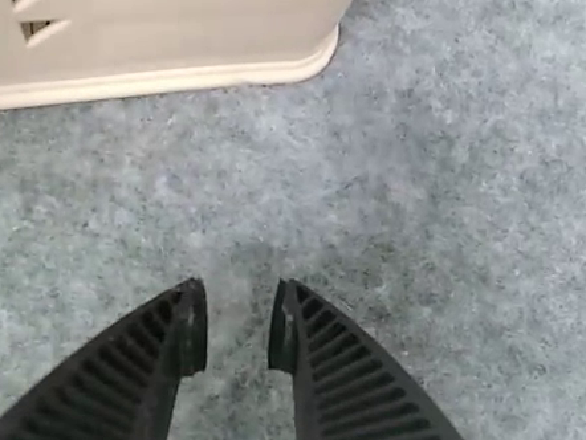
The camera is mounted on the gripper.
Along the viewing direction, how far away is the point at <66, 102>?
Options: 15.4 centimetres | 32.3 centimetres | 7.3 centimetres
15.4 centimetres

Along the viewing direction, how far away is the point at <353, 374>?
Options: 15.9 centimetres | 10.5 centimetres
10.5 centimetres

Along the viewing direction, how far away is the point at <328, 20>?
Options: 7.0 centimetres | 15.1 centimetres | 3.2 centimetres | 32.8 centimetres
15.1 centimetres

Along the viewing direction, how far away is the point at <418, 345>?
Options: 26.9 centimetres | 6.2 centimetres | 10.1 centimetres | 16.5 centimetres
16.5 centimetres

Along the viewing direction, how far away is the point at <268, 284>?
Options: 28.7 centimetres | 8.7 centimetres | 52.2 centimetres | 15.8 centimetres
15.8 centimetres

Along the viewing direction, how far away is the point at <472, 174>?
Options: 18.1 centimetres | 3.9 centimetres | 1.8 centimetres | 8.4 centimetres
18.1 centimetres

